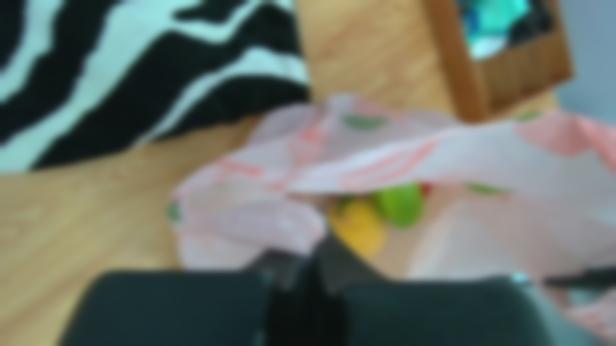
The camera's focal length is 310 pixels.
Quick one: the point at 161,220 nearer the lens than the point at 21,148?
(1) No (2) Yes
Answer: 1
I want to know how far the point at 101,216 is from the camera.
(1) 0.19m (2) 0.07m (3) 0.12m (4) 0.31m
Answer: 4
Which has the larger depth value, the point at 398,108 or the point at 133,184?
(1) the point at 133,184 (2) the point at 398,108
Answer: 2
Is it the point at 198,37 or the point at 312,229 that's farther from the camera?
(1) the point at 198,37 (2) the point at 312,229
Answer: 1
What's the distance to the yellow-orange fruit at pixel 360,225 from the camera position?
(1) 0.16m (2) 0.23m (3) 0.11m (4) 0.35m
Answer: 4
